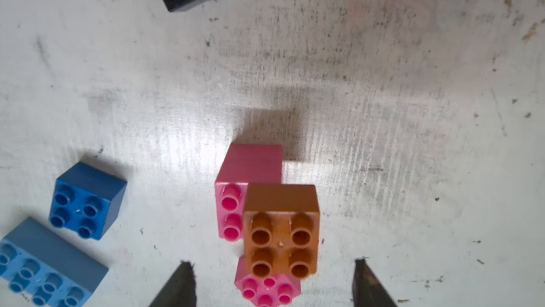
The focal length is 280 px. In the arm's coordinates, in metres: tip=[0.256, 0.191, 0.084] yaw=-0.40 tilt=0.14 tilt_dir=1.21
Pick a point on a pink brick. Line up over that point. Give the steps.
Pink brick: pixel (272, 291)
Where the gripper would land: (277, 235)
Offset right in the picture ≈ -0.003 m
Offset up in the picture ≈ -0.074 m
Picture right, in the arm's axes = (cos(yaw), sin(yaw)) = (cos(-0.40), sin(-0.40)) = (0.921, -0.389)
Picture up, in the arm's axes = (-sin(yaw), cos(yaw)) = (0.389, 0.921)
Move = offset right × picture right + offset up × picture up = -0.003 × (0.921, -0.389) + (-0.074) × (0.389, 0.921) = (-0.032, -0.067) m
New position = tip + move = (0.256, 0.191) + (-0.032, -0.067) = (0.224, 0.124) m
Length of the move = √((-0.032)² + (-0.067)²) = 0.074 m
Lined up before the move (within 0.02 m)? 0.074 ≥ 0.02, so no
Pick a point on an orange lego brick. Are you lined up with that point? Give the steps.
Orange lego brick: pixel (280, 208)
Where the gripper would land: (277, 235)
Offset right in the picture ≈ 0.001 m
Offset up in the picture ≈ 0.010 m
Picture right, in the arm's axes = (cos(yaw), sin(yaw)) = (cos(-0.40), sin(-0.40)) = (0.921, -0.389)
Picture up, in the arm's axes = (-sin(yaw), cos(yaw)) = (0.389, 0.921)
Move = offset right × picture right + offset up × picture up = 0.001 × (0.921, -0.389) + 0.010 × (0.389, 0.921) = (0.005, 0.009) m
New position = tip + move = (0.256, 0.191) + (0.005, 0.009) = (0.261, 0.200) m
Length of the move = √(0.005² + 0.009²) = 0.010 m
Lined up (within 0.02 m)? 0.010 < 0.02, so yes
